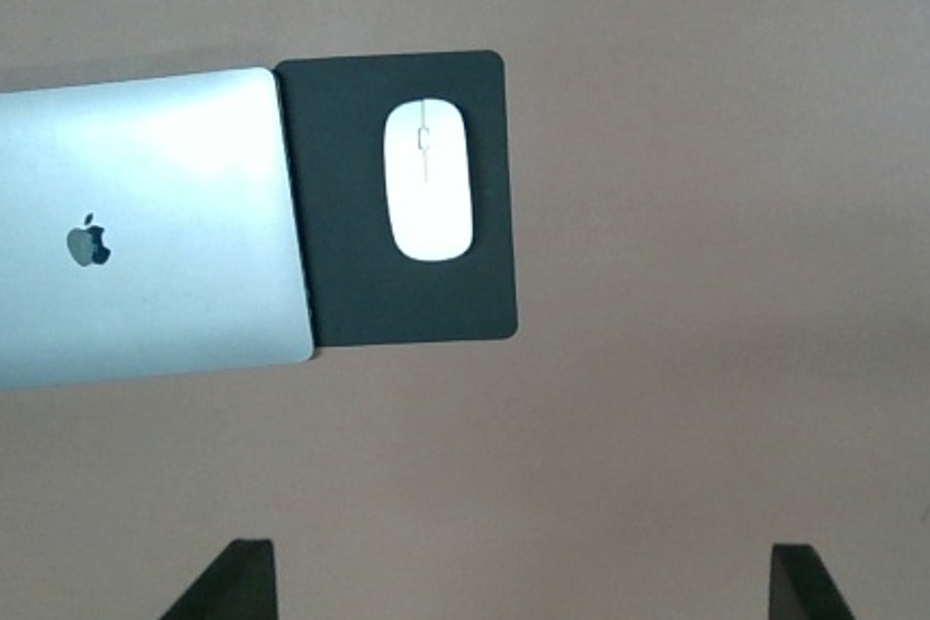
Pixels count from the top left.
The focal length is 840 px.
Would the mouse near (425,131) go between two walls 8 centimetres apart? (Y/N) Y
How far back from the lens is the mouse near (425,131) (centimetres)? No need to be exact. The mouse near (425,131) sits about 59 centimetres away.
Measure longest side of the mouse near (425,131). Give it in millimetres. It's about 115 millimetres long.
